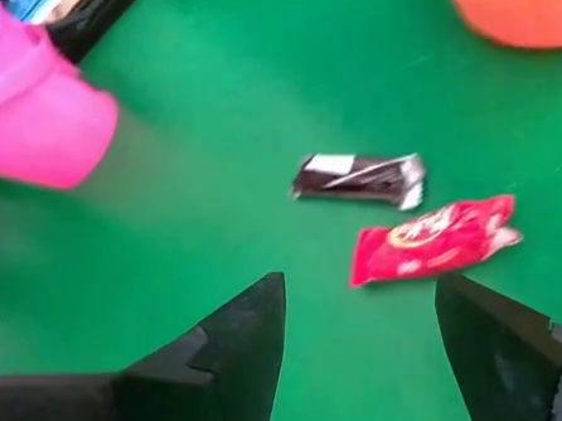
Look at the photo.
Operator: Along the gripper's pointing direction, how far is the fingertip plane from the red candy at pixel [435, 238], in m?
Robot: 0.08 meters
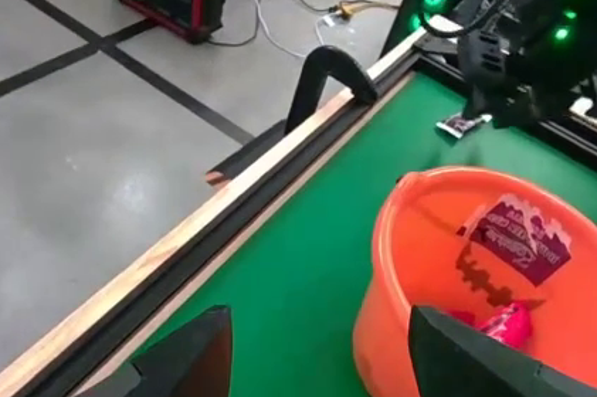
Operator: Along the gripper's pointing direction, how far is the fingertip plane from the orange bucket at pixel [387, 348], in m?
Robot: 0.12 meters
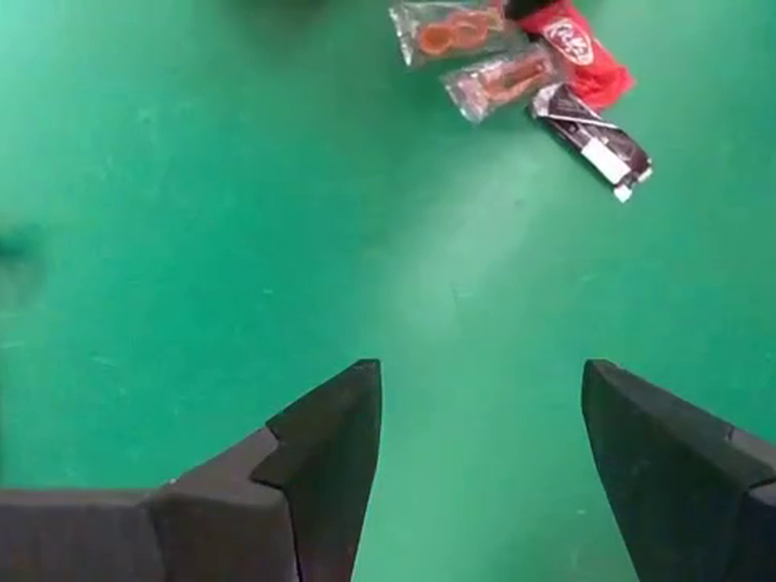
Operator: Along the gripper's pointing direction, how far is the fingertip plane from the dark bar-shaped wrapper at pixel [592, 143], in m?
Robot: 0.24 meters
